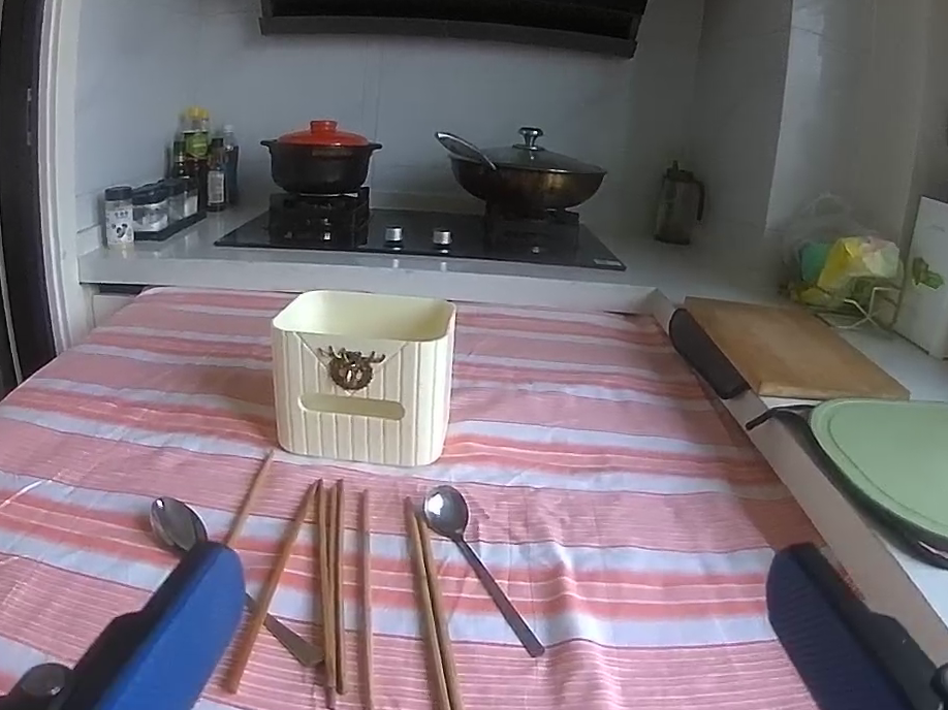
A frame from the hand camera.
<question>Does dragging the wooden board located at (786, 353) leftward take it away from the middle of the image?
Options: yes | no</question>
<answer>no</answer>
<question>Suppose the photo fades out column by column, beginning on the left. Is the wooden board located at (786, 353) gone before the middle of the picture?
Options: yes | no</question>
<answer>no</answer>
